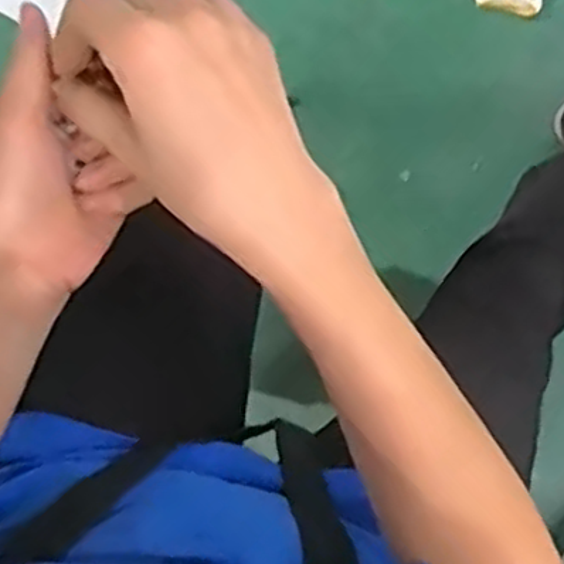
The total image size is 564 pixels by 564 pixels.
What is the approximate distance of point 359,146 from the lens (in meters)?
1.150

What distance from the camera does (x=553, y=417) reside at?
1.031 m

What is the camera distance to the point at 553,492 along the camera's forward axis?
1025 millimetres

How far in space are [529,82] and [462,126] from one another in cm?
11.0

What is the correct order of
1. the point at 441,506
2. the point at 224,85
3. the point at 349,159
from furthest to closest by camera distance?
the point at 349,159 → the point at 441,506 → the point at 224,85

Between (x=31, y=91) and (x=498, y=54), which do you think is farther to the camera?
(x=498, y=54)

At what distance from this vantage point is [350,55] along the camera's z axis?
120.5cm

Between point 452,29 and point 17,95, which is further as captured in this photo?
point 452,29

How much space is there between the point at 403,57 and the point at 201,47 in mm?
927

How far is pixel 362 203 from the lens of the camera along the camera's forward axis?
3.669ft

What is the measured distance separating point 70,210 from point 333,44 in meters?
0.866

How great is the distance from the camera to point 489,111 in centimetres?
116.7

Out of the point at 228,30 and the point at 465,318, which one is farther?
the point at 465,318

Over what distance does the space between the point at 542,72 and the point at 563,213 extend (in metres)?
0.372

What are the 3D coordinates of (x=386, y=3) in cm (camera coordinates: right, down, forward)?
(14.1, -37.5, 123.0)

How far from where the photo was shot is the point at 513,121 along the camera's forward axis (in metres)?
1.155

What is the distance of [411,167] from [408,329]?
2.616 feet

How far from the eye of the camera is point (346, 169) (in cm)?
113.7

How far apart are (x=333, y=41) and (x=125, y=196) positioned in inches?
33.44

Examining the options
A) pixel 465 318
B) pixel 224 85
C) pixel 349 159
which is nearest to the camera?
pixel 224 85

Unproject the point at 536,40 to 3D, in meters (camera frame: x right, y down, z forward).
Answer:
(0.340, -0.322, 1.203)

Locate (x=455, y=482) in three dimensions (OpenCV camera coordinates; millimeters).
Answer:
(73, 84, 374)

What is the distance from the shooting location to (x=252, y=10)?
1.196m
